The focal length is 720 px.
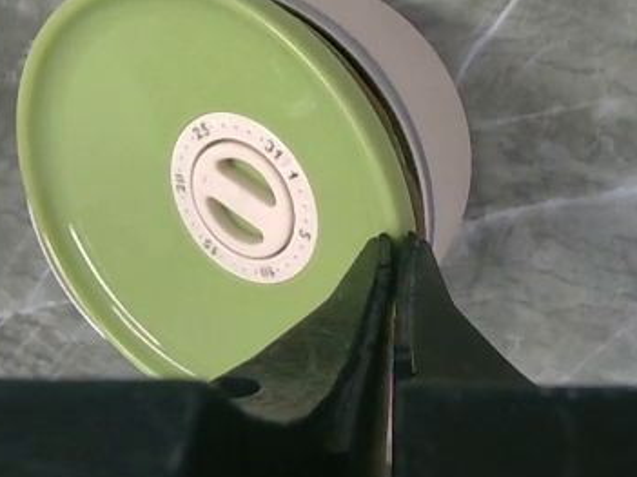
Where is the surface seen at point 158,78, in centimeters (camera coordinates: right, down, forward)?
(-3.6, -3.7, 16.8)

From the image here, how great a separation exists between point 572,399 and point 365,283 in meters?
0.083

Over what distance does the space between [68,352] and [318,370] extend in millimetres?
262

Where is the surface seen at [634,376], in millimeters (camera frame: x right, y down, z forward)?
(104, 46, 228)

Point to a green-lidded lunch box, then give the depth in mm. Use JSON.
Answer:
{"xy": [220, 198], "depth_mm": 173}

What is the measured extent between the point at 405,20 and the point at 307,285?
8.7 centimetres

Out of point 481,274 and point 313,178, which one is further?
point 481,274

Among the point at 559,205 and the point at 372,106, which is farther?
the point at 559,205

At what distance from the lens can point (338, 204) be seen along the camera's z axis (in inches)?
6.04

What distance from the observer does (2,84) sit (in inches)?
11.22

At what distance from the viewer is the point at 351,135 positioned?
142 mm

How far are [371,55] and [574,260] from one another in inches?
4.30

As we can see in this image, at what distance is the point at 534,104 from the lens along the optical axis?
0.209 meters

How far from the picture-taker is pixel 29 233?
12.07 inches

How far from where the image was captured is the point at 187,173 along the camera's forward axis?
176mm

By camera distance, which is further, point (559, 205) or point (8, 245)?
point (8, 245)

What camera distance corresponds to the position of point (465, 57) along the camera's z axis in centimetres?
21.3

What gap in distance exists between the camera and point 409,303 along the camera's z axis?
10.6 cm
